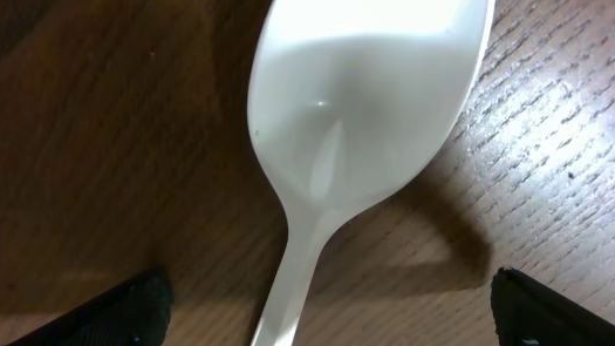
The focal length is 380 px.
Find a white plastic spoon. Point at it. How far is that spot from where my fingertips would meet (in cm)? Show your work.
Where the fingertips would meet: at (323, 289), depth ≈ 9.5 cm
White plastic spoon: at (375, 36), depth ≈ 7.0 cm
Ahead = object depth - fingertip depth = 7.0 - 9.5 = -2.5 cm
Right of the fingertips ≈ 1.0 cm
Down from the fingertips ≈ -5.5 cm
Distance = sqrt(ahead^2 + right^2 + down^2) = sqrt((-2.5)^2 + 1.0^2 + (-5.5)^2) = 6.1 cm
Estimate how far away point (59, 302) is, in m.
0.097
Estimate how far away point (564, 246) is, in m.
0.097
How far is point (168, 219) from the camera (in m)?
0.088
